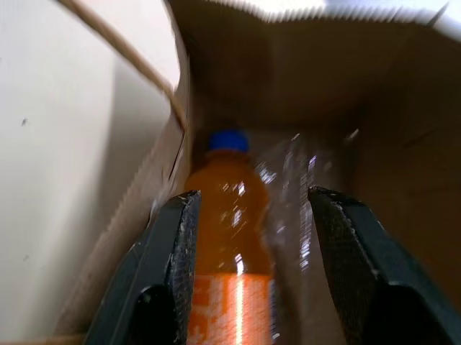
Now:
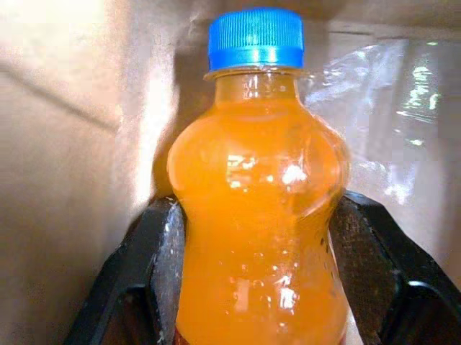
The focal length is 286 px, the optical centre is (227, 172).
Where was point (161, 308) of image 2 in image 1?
on the gripper
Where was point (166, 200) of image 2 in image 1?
on the gripper
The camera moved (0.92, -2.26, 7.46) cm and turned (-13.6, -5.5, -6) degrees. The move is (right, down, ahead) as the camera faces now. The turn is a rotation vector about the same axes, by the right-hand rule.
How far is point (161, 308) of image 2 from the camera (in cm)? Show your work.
Match in image 1: it moves with the camera, so can't triangulate
Depth by eye ≈ 6.7 cm
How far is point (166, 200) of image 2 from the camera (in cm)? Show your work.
Match in image 1: it moves with the camera, so can't triangulate
Depth by eye ≈ 8.7 cm
